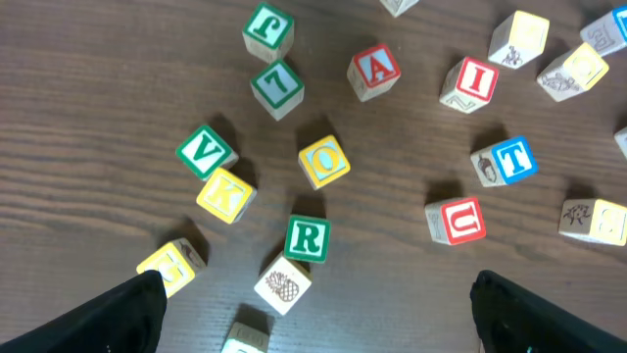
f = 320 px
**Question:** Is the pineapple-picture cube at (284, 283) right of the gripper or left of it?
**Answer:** left

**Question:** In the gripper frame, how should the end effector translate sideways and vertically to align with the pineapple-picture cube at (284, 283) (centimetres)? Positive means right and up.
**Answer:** [-2.1, -9.2]

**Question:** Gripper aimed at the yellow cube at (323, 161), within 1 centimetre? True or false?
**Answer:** false

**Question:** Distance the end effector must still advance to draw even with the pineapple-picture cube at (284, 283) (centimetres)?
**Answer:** 9.5

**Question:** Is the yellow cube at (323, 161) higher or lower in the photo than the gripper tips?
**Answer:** higher

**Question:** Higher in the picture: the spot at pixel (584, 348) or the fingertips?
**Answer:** the fingertips

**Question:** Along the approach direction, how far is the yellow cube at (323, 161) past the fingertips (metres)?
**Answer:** 0.143

